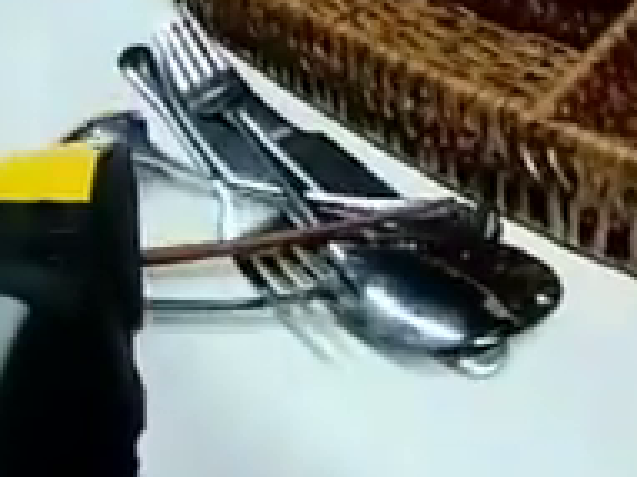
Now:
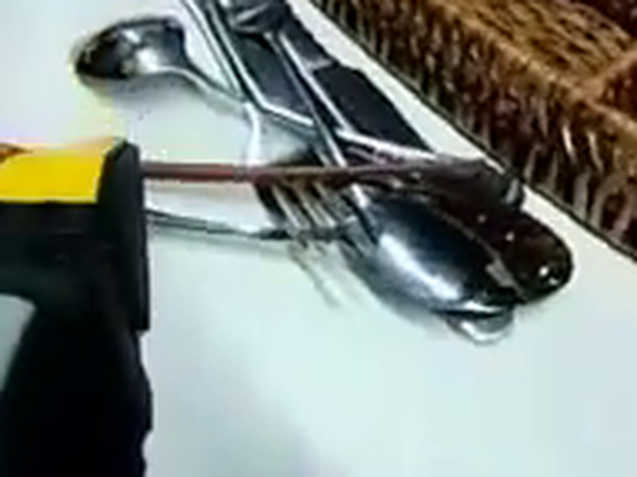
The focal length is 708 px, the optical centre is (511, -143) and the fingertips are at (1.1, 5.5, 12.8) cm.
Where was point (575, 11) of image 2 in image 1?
[527, 42]
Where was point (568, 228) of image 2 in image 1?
[551, 251]
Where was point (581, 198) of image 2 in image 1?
[557, 219]
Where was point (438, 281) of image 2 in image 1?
[429, 323]
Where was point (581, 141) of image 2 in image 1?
[543, 162]
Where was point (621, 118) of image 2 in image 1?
[577, 131]
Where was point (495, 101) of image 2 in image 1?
[454, 139]
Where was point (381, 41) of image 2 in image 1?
[338, 101]
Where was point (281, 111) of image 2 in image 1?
[250, 184]
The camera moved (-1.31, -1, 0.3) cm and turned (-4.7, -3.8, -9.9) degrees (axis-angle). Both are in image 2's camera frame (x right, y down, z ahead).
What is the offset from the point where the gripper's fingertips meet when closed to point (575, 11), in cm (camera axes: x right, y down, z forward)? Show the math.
Match in image 1: (527, 42)
Lens distortion: too large to triangulate
Depth by eye ~ 29.7 cm
Right of the camera = (x - centre x) * depth / focal length = (575 - 511) * 29.7 / 708 = 2.7 cm
Down from the camera = (y - centre y) * depth / focal length = (11 - (-143)) * 29.7 / 708 = 6.5 cm
From the fingertips = (right, down, depth) - fingertips = (2.7, 6.5, 29.7) - (1.1, 5.5, 12.8) = (1.6, 1.0, 16.9) cm
Between the fingers? no
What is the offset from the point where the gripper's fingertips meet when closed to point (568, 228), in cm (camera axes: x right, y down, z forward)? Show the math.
Match in image 1: (551, 251)
Lens distortion: too large to triangulate
Depth by eye ~ 20.4 cm
Right of the camera ~ 1.8 cm
Down from the camera ~ 11.9 cm
From the fingertips = (right, down, depth) - fingertips = (1.8, 11.9, 20.4) - (1.1, 5.5, 12.8) = (0.7, 6.4, 7.6) cm
Between the fingers? no
